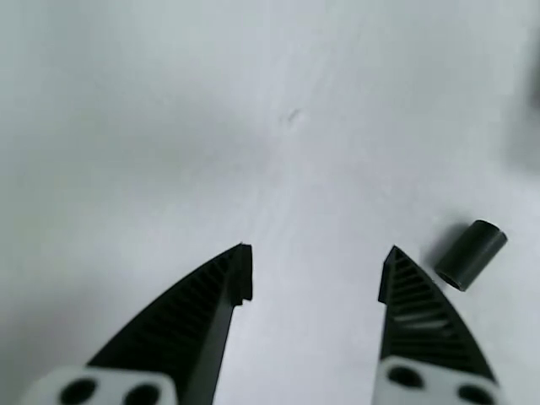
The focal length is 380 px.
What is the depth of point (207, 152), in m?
0.20
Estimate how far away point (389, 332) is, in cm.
8.5
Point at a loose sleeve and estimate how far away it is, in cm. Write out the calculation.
Position in the image: (472, 256)
Edge pixels: (447, 282), (494, 225)
Size in the image = sqrt((494 - 447)**2 + (282 - 225)**2) = 74 px
True size ~ 3.5 cm
Depth = focal length * true size / size in the image = 380 * 3.5 / 74 = 18.0 cm
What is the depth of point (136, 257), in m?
0.19
